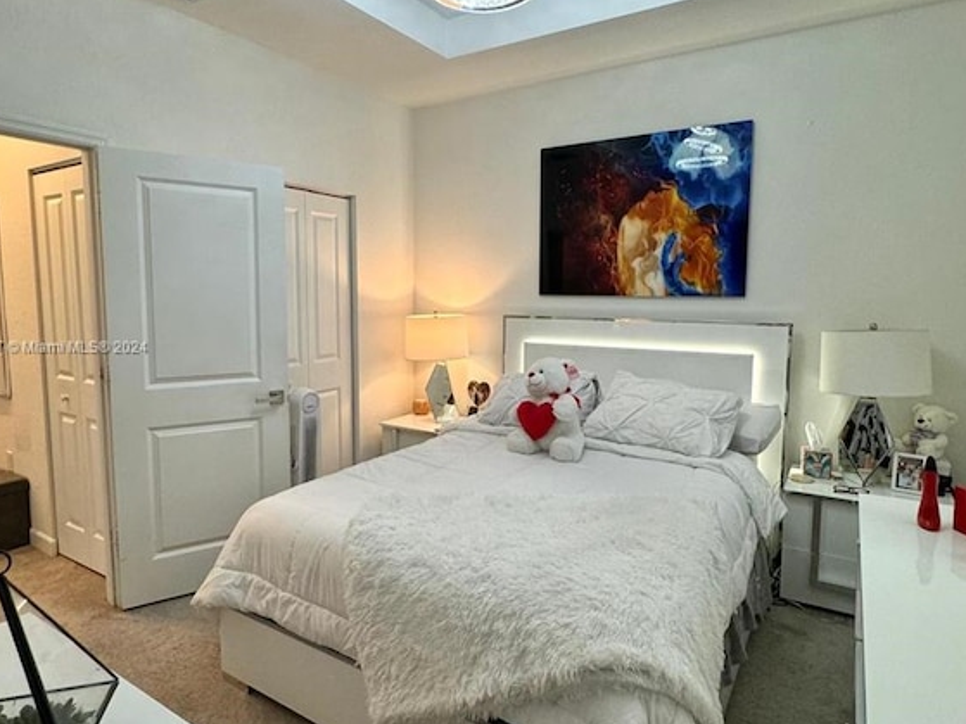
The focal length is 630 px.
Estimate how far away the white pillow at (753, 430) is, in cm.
288.3
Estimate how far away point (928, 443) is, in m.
2.67
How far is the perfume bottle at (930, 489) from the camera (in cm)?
173.5
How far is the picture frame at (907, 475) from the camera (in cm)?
260.2
